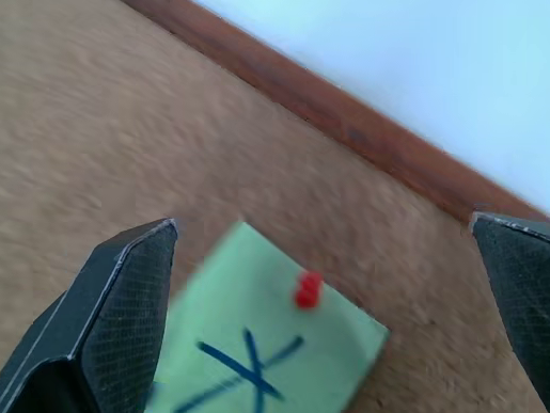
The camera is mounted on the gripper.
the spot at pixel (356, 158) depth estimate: 0.142 meters
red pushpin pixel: (307, 287)
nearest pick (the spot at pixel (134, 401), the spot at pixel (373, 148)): the spot at pixel (134, 401)
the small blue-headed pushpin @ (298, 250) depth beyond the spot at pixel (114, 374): small blue-headed pushpin not found
